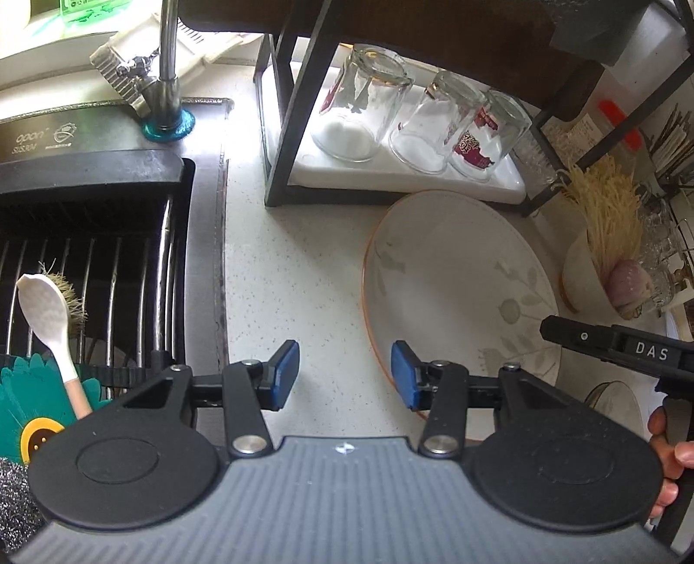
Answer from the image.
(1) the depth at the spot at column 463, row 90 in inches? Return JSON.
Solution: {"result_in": 9.5}
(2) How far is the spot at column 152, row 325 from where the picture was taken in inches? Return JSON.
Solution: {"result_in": 7.1}
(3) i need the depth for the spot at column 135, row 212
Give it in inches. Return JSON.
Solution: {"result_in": 8.4}
